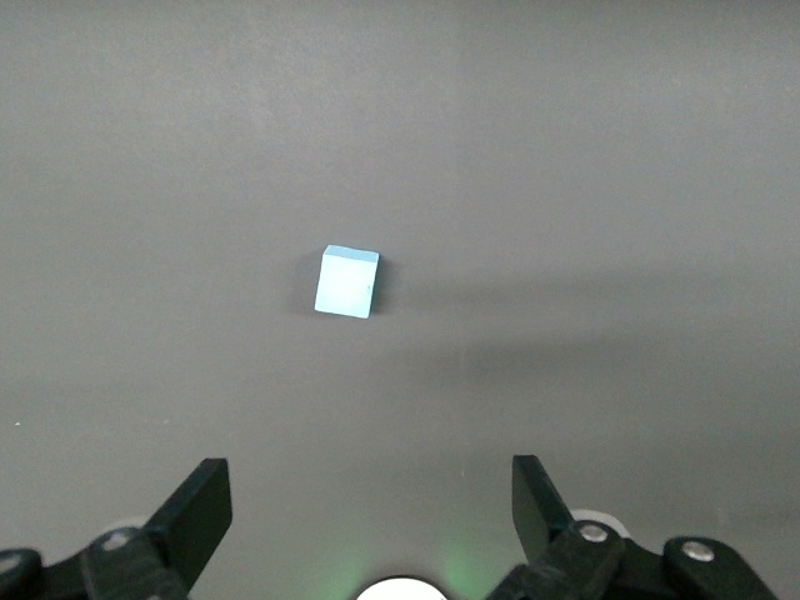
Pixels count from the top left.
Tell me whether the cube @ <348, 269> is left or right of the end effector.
Left
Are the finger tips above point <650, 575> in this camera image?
Yes
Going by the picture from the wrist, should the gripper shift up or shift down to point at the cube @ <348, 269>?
Up
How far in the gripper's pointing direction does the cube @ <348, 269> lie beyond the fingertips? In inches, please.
13.8 inches
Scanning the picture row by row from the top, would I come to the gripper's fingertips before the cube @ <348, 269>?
No
